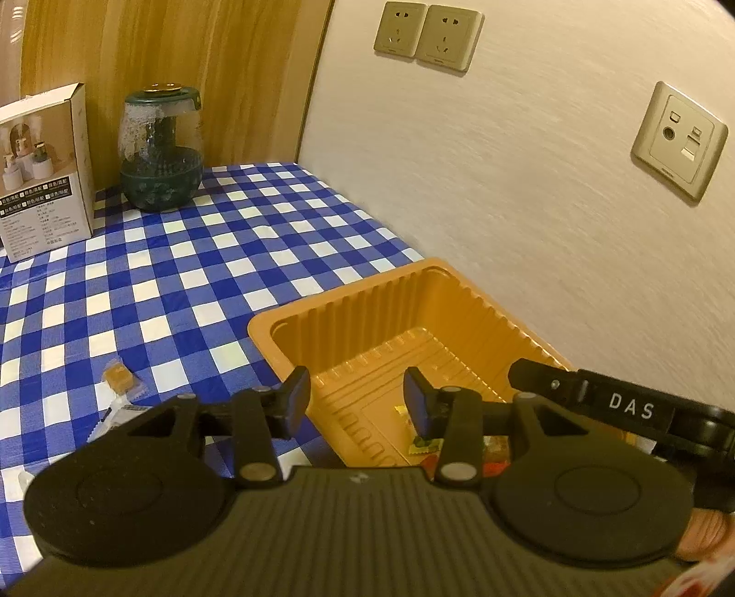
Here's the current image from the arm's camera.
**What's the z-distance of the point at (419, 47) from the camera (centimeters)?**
Seen from the camera, the point at (419, 47) lies at a depth of 37.0 centimeters.

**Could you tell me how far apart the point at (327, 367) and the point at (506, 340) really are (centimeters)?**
The vector from the point at (327, 367) to the point at (506, 340) has a length of 16.7 centimeters.

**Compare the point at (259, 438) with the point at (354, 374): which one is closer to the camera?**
Between the point at (259, 438) and the point at (354, 374), the one more in the foreground is the point at (259, 438).

